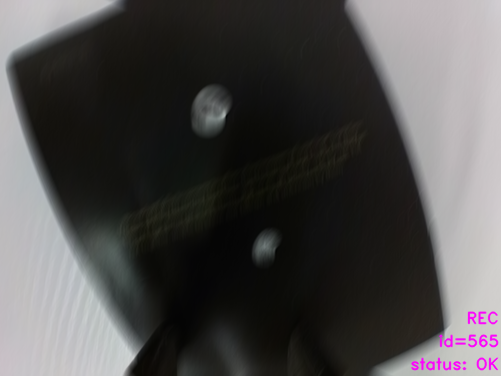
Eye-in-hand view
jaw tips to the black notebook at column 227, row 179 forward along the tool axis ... 19 mm
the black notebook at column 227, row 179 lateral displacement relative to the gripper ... Left: 5 mm
